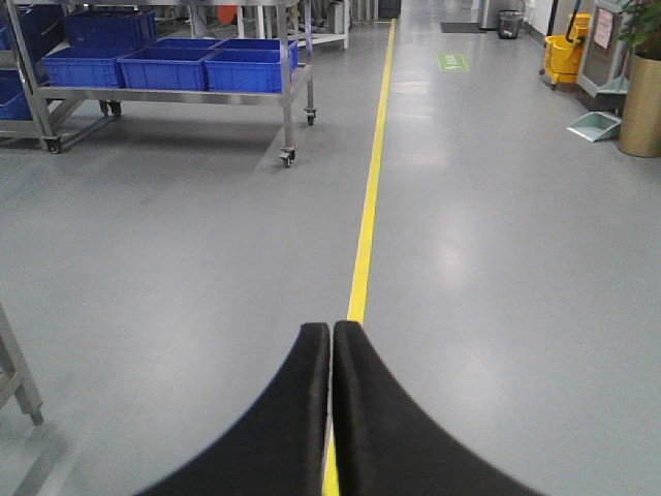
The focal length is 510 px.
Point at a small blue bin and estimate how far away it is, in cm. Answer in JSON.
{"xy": [150, 67], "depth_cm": 272.9}
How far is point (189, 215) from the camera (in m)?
2.338
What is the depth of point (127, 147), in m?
3.087
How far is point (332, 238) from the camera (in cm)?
216.5
